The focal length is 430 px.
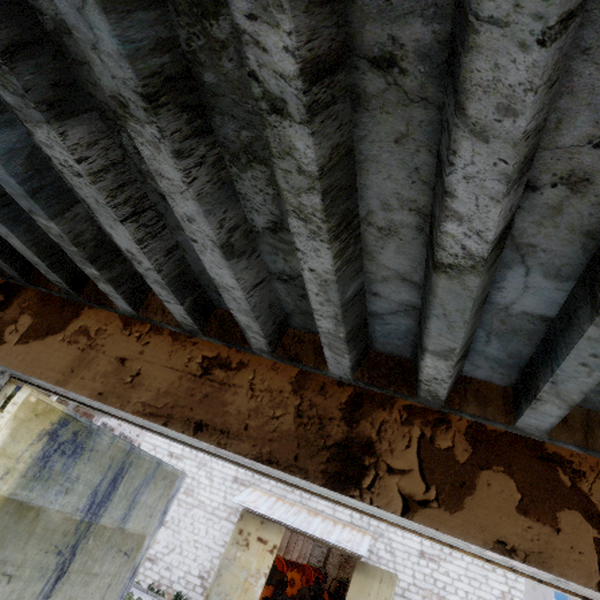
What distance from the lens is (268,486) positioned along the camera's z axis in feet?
67.0

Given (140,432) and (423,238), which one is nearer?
(423,238)

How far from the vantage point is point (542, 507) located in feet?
6.71

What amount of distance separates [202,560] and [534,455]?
20.8m

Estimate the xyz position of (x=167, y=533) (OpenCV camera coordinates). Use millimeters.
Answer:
(-6018, 10715, 20081)

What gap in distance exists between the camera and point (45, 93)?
1568mm

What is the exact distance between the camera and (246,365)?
2.79 m

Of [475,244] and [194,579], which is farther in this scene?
[194,579]

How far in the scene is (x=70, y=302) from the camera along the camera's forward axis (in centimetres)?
335

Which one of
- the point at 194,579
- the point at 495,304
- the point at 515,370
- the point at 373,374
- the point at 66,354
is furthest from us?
the point at 194,579

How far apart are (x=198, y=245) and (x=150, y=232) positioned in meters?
0.40

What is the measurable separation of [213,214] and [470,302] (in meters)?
1.04

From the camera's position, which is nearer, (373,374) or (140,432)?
(373,374)

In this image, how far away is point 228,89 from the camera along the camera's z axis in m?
1.38

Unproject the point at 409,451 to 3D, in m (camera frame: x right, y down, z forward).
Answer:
(0.60, 0.83, 2.31)

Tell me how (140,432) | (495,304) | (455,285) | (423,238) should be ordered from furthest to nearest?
(140,432)
(495,304)
(423,238)
(455,285)

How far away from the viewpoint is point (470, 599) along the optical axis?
16.6 meters

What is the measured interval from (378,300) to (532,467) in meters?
1.21

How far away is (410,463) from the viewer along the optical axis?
227 cm

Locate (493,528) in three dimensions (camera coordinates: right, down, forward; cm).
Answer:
(95, 112, 204)

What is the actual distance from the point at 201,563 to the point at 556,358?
2152cm

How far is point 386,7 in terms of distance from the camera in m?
1.00

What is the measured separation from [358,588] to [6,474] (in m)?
17.7
